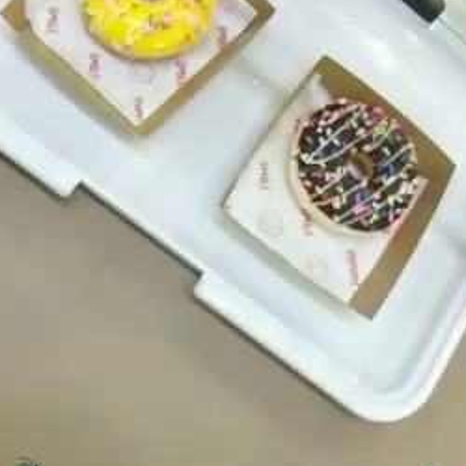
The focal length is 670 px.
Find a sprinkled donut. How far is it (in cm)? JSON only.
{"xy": [353, 163], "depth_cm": 44.6}
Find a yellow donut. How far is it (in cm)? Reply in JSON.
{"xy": [138, 27], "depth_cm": 41.0}
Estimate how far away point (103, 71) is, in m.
0.435
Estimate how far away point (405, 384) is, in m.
0.450
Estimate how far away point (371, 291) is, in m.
0.456
